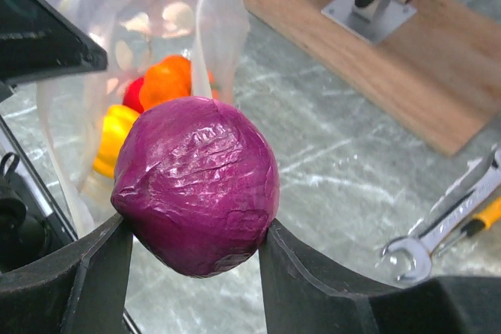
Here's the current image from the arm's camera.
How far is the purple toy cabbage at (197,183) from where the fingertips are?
approx. 41mm

